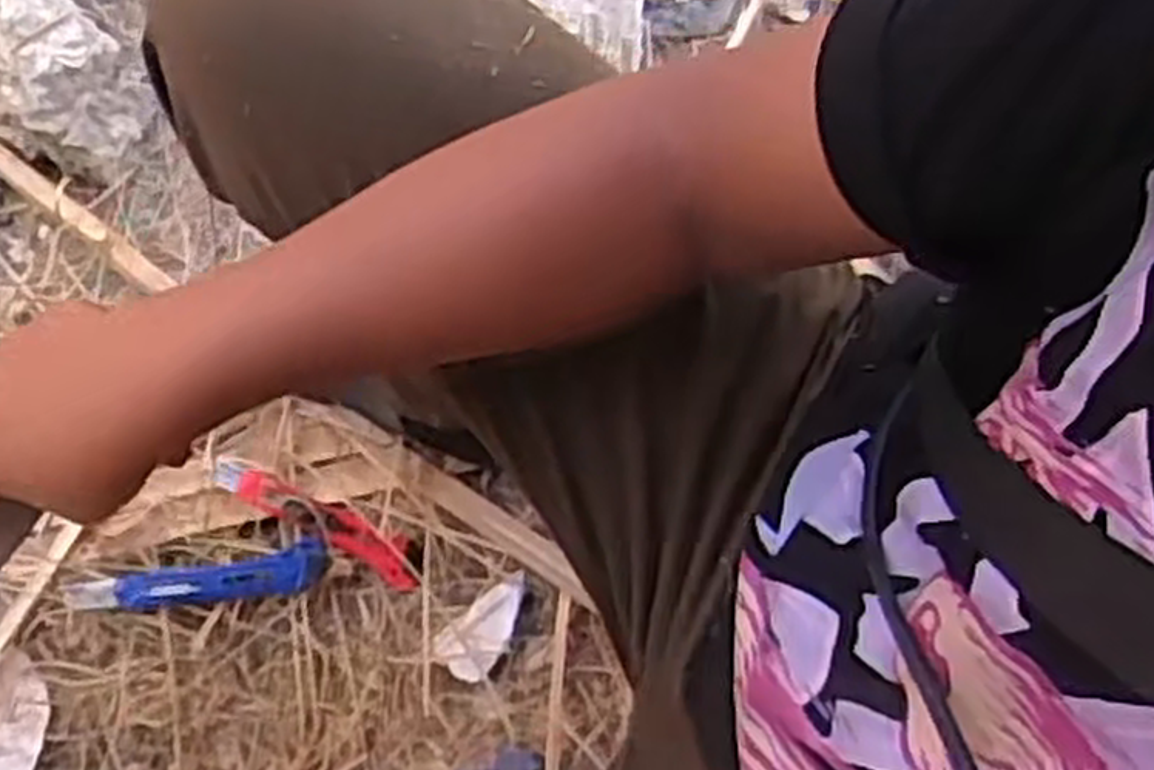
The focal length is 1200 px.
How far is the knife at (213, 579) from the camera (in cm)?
84.7
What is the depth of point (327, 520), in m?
0.849
